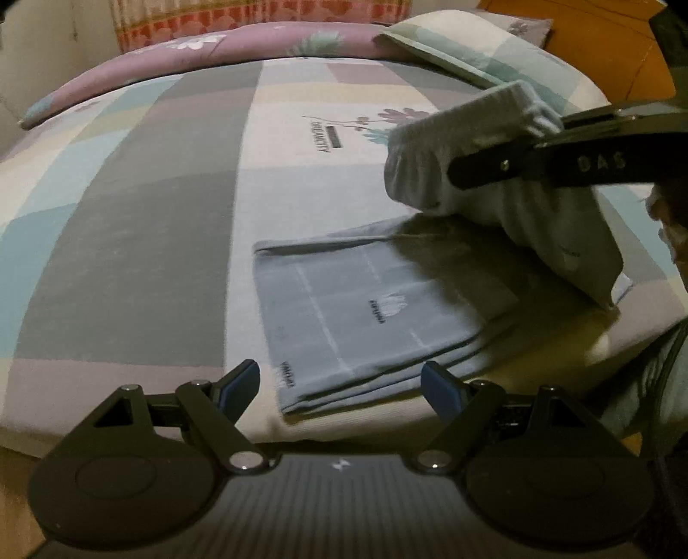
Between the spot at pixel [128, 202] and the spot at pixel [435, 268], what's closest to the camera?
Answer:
The spot at pixel [435, 268]
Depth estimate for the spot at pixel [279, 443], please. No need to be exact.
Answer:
0.18m
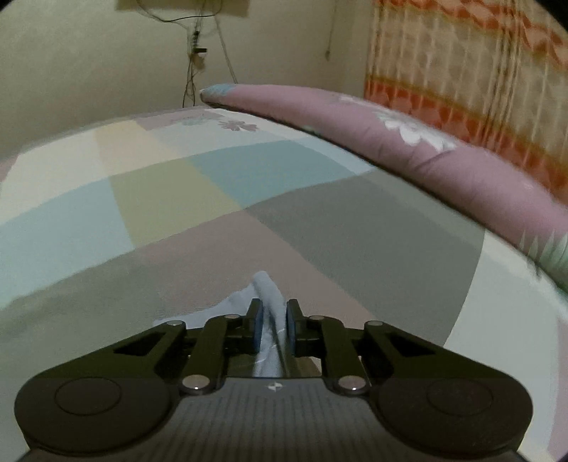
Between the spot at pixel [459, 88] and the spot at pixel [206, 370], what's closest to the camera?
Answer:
The spot at pixel [206, 370]
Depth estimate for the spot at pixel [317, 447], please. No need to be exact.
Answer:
0.04m
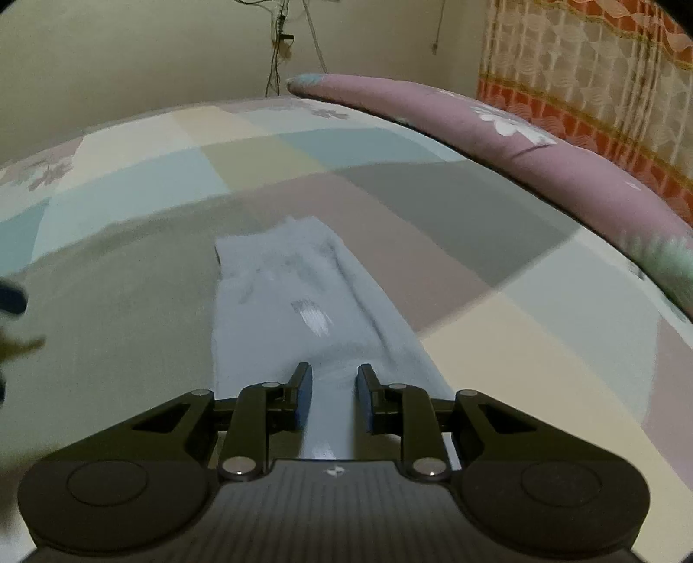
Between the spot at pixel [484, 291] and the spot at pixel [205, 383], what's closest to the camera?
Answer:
The spot at pixel [205, 383]
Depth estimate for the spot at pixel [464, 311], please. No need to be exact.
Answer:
0.21m
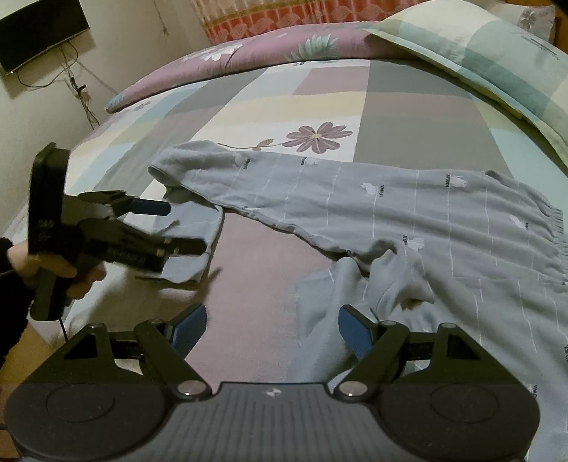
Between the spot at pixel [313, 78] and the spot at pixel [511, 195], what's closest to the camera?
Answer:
The spot at pixel [511, 195]
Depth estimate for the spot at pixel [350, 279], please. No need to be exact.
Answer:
0.20m
